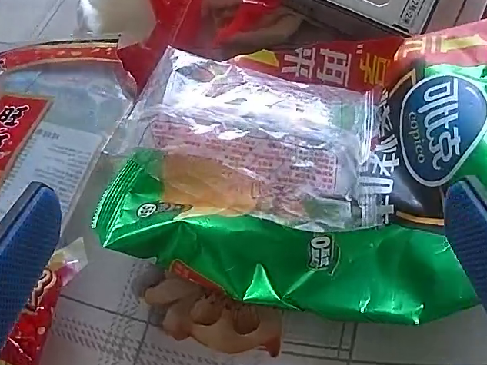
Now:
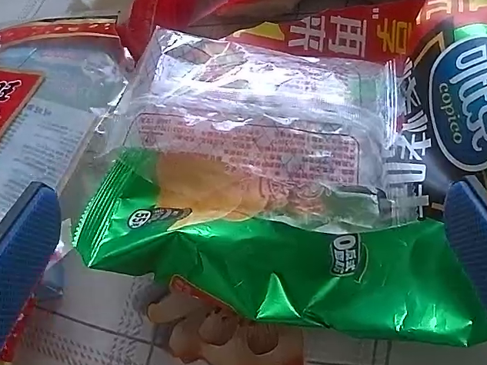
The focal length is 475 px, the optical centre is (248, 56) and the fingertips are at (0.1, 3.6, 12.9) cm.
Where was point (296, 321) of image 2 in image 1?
[277, 304]
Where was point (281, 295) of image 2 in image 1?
[265, 281]
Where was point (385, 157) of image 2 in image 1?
[359, 171]
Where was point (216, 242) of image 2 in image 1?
[213, 232]
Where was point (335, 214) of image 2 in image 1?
[314, 215]
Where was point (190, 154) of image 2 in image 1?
[195, 157]
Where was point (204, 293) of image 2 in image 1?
[199, 276]
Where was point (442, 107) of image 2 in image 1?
[410, 132]
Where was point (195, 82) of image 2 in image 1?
[201, 97]
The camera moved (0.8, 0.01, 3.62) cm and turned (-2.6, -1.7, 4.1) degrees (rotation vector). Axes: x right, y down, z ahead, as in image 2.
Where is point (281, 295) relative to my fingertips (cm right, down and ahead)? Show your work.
In image 1: (265, 281)
Lens distortion: large, but it mostly cancels out here
Without the rotation = (265, 281) rotated by (2.6, 1.7, -4.1) degrees = (294, 253)
Disparity in y = 253 - 295 = -42 px
Pixels from centre = 253 - 56 = 197 px
Depth = (focal length × move down - pixels from centre × move ahead) / disparity = (475 × 0.01 - 197 × 3.62) / (-42) = (4.75 - 713.14) / (-42) = -708.39 / (-42) = 16.9 cm
Right of the camera ≈ 1.3 cm
Down from the camera ≈ 9.4 cm
From the fingertips = (right, down, depth) - fingertips = (1.3, 9.4, 16.9) - (0.1, 3.6, 12.9) = (1.2, 5.8, 4.0) cm
Between the fingers? no
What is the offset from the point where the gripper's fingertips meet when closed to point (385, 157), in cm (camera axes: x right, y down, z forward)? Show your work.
In image 1: (359, 171)
Lens distortion: small
Without the rotation = (359, 171) rotated by (2.6, 1.7, -4.1) degrees = (380, 141)
Disparity in y = 141 - 157 = -16 px
Pixels from centre = 141 - 56 = 85 px
Depth = (focal length × move down - pixels from centre × move ahead) / disparity = (475 × 0.01 - 85 × 3.62) / (-16) = (4.75 - 307.7) / (-16) = -302.95 / (-16) = 18.9 cm
Right of the camera ≈ 5.7 cm
Down from the camera ≈ 4.2 cm
From the fingertips = (right, down, depth) - fingertips = (5.7, 4.2, 18.9) - (0.1, 3.6, 12.9) = (5.6, 0.6, 6.0) cm
Between the fingers? no
